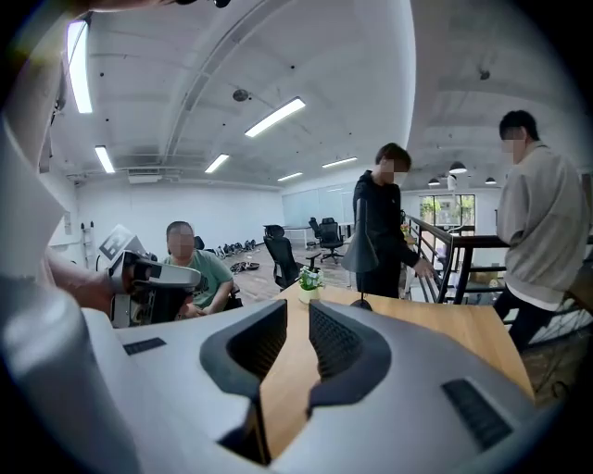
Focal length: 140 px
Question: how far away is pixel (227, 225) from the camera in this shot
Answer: It's 503 cm away.

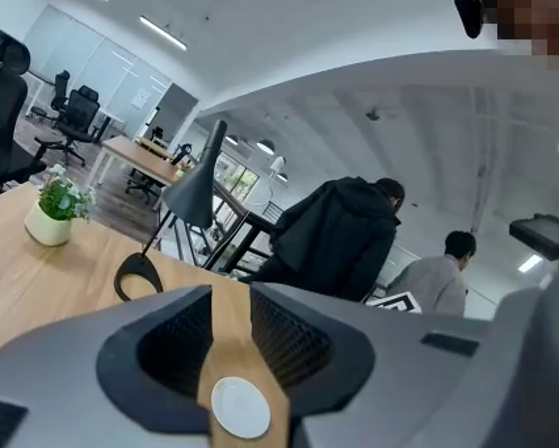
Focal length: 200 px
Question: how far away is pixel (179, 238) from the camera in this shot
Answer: It's 189 cm away.

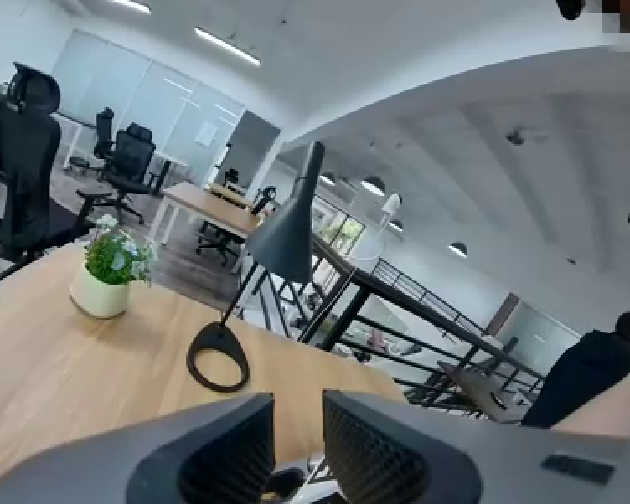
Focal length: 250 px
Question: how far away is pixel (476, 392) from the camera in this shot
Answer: It's 152 cm away.

